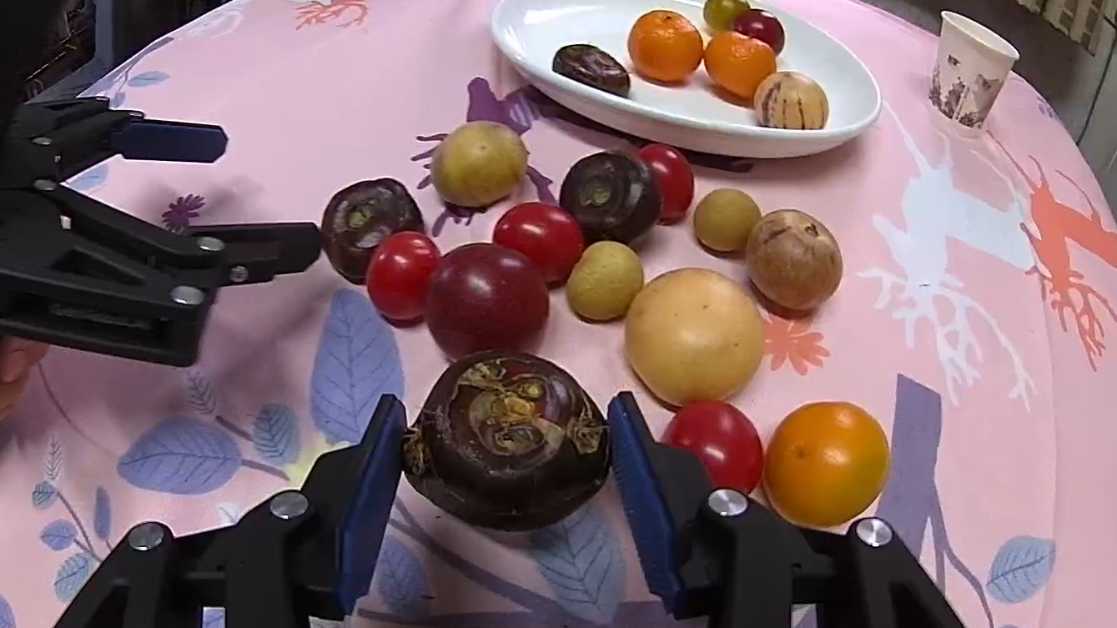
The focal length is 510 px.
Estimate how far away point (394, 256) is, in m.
0.170
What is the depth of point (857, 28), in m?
0.374
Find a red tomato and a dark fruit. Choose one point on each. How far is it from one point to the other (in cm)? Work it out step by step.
Red tomato: at (718, 433), depth ≈ 12.4 cm
Dark fruit: at (505, 444), depth ≈ 10.7 cm
Difference in the image plane ≈ 5.6 cm
Depth difference = 12.4 - 10.7 = 1.7 cm
Straight-line distance = √(difference in the image plane² + depth difference²) = √(5.6² + 1.7²) = 5.9 cm
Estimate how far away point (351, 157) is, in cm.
25.0
